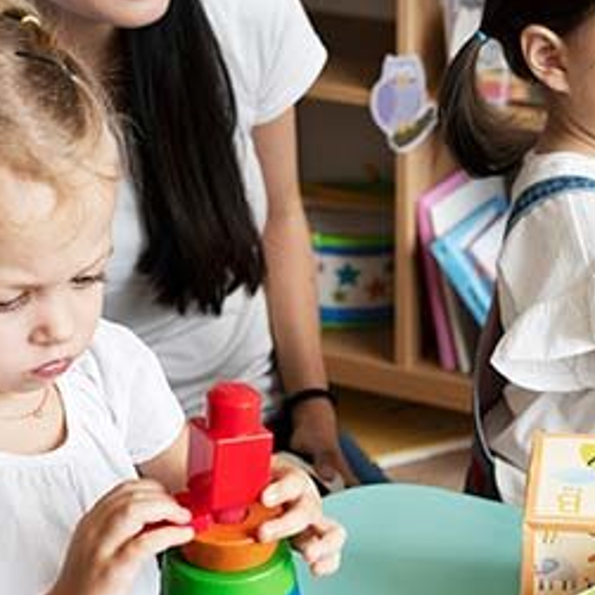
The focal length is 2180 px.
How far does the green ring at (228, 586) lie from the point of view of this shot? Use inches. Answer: Estimated at 50.0 in.
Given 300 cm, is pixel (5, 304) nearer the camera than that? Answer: Yes.
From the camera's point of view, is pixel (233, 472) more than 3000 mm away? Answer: No.
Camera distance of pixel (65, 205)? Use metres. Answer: Somewhere near 1.382 m.
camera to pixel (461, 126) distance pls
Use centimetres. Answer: Close to 196.2 cm.
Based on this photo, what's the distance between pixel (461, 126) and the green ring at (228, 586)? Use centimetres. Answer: ~78.3 cm
